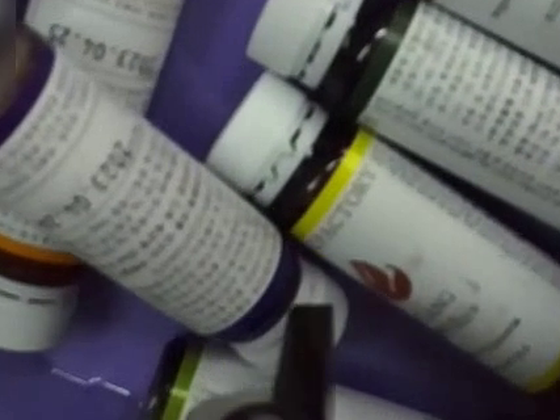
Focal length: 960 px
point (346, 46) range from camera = 6.2 in
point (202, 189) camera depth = 6.1 in
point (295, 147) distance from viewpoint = 6.5 in
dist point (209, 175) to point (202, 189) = 0.2 in
